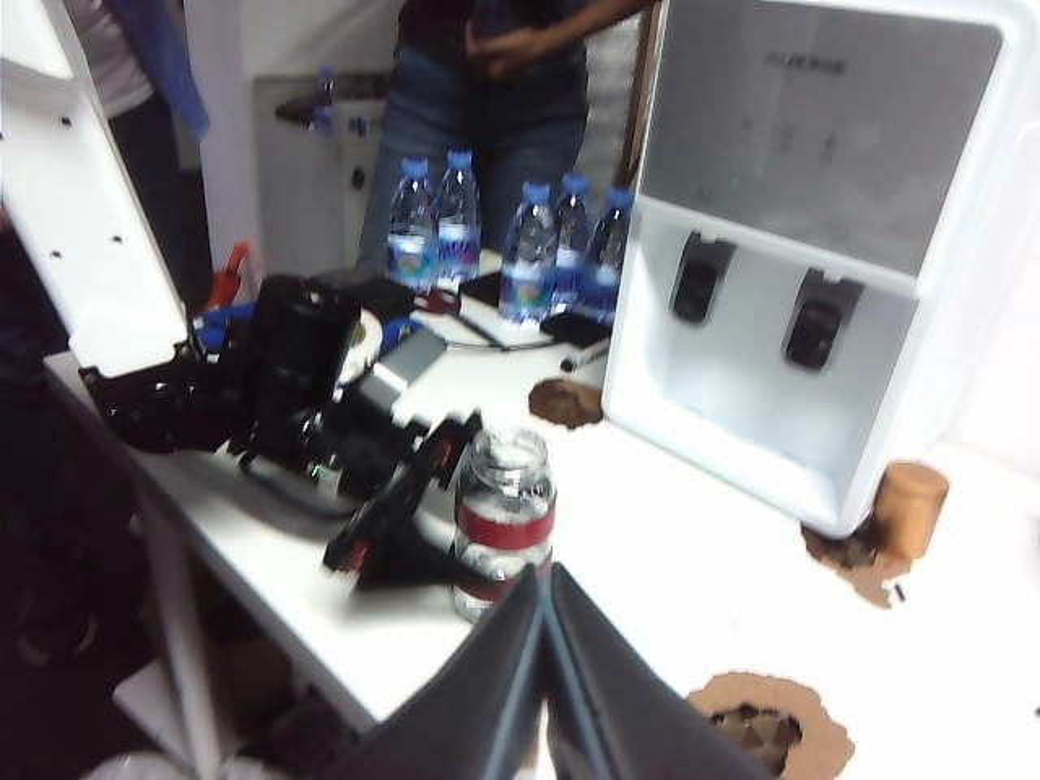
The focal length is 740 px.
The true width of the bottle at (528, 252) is 6.0 cm.
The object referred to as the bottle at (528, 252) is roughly 16.1 cm long.
